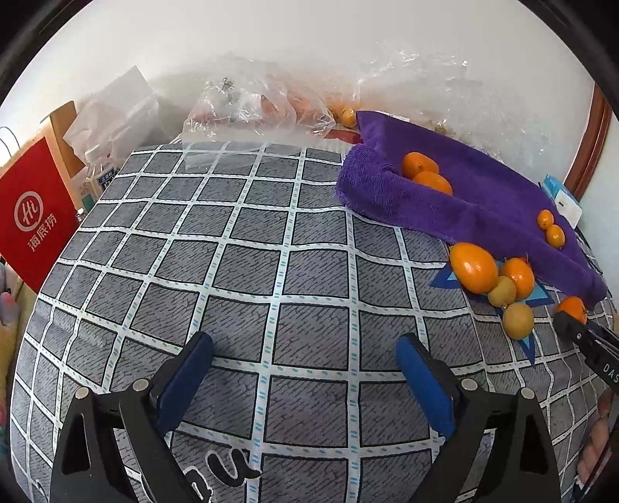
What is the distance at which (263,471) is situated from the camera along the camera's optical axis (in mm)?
72

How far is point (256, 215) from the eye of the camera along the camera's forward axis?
171 mm

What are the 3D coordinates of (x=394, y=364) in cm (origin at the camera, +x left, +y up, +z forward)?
(-4.5, -4.9, 10.9)

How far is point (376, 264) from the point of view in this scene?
15.2 centimetres

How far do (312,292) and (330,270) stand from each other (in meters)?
0.018

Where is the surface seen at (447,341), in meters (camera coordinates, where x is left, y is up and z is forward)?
(-0.084, -0.043, 0.118)

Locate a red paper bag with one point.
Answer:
(33, 217)

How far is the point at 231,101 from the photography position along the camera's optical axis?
232 mm

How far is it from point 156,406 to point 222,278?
88 mm

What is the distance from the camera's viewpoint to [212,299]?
12.6 cm

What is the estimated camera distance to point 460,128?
0.295m

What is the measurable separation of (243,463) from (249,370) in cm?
4.6

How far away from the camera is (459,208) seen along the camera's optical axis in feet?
0.487

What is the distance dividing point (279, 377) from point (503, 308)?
0.162 metres

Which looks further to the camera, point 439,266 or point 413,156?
point 413,156

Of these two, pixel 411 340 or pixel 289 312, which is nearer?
pixel 411 340

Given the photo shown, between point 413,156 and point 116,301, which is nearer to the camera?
point 116,301

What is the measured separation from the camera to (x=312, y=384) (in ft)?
0.334
